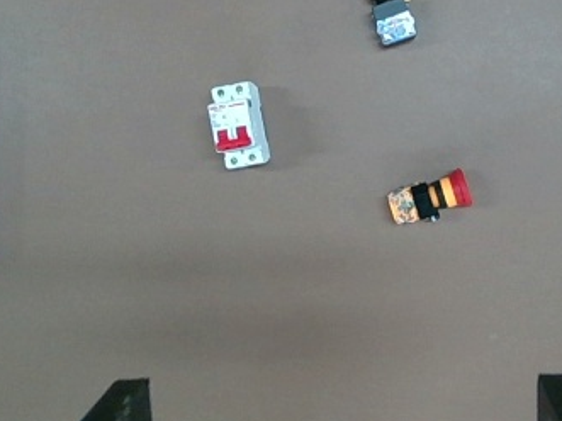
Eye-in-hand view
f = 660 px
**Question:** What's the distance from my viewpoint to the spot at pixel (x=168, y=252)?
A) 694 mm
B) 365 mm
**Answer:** A)

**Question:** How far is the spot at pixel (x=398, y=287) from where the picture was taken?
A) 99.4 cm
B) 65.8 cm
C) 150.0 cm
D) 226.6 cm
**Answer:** B)

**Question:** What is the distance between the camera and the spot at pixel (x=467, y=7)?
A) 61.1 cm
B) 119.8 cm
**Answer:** A)

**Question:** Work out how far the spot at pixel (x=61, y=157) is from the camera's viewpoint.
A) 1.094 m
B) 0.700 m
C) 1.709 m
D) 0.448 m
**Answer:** B)

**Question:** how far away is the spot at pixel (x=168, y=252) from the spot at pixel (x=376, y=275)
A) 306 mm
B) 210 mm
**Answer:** B)

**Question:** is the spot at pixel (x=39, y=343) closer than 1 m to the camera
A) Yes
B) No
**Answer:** A)

